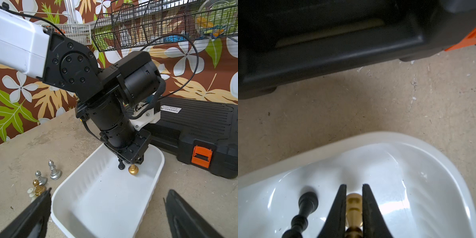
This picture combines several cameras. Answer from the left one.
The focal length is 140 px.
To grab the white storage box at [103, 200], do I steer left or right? Left
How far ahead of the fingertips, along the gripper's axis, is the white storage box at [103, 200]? Roughly 13 cm
